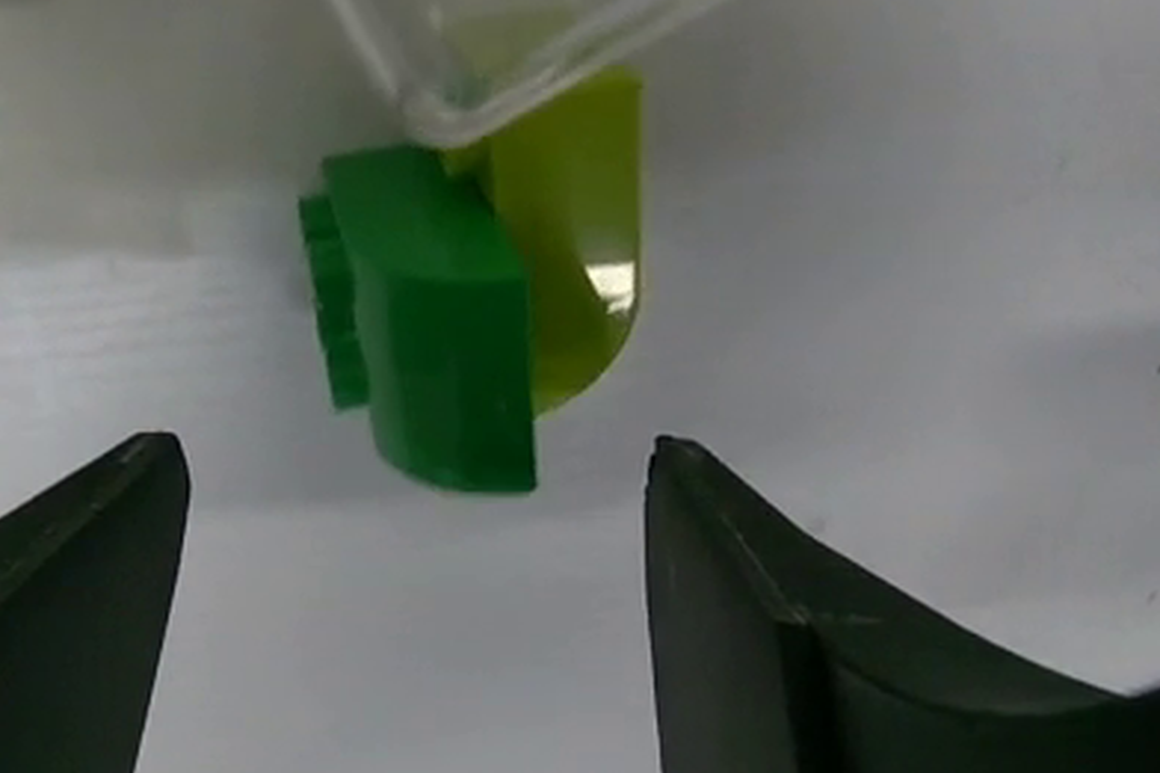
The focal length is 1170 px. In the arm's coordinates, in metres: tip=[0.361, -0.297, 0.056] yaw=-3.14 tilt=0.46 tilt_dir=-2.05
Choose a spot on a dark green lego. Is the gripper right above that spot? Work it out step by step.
Dark green lego: at (418, 273)
Where the gripper would land: (384, 457)
Error right in the image ≈ 0.004 m
Error up in the image ≈ 0.027 m
Image right, in the arm's axes = (cos(yaw), sin(yaw)) = (cos(-3.14), sin(-3.14)) = (-1.000, -0.002)
Image up, in the arm's axes = (-sin(yaw), cos(yaw)) = (0.002, -1.000)
Move = error right · image right + error up · image up = 0.004 · (-1.000, -0.002) + 0.027 · (0.002, -1.000) = (-0.004, -0.027) m
Goal = tip + move = (0.361, -0.297) + (-0.004, -0.027) = (0.357, -0.324) m
Distance to move = √((-0.004)² + (-0.027)²) = 0.027 m
Lined up (within 0.02 m)? 0.027 ≥ 0.02, so no
